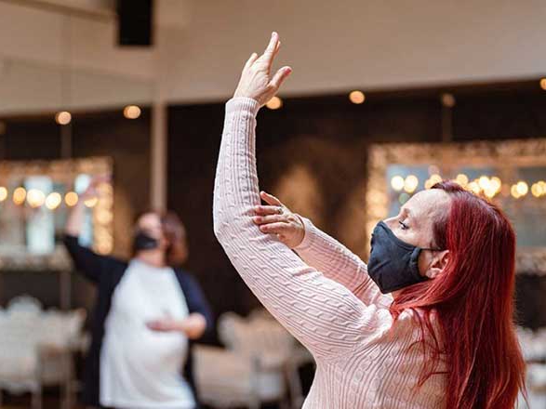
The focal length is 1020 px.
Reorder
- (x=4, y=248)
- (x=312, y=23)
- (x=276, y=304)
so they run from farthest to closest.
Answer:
(x=312, y=23)
(x=4, y=248)
(x=276, y=304)

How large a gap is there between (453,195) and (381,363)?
1.03 feet

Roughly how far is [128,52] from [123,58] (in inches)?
4.0

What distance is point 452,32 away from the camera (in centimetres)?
741

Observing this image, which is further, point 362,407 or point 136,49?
point 136,49

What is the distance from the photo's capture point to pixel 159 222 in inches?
221

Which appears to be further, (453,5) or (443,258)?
(453,5)

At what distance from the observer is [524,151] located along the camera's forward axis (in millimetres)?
7439

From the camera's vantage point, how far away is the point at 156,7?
27.4 ft

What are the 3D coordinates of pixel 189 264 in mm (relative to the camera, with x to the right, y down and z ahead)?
(-718, 515, 8778)

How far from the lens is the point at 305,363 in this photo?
27.0 feet

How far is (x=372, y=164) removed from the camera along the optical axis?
8.08m

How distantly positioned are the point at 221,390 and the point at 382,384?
6.63 meters

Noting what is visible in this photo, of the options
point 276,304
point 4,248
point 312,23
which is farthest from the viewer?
point 312,23

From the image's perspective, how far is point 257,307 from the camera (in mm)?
8509

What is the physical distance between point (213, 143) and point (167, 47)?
2.97 feet

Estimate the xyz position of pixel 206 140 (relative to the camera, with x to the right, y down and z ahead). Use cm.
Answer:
(-58, -55, 879)

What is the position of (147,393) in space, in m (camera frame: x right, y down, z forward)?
(-0.64, 0.96, 5.19)

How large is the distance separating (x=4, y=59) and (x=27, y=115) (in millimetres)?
410

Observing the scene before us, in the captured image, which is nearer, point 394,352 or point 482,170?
point 394,352

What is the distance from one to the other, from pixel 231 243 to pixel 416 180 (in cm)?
640

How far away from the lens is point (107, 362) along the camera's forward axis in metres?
5.25

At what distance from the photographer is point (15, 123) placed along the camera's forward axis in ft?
22.2
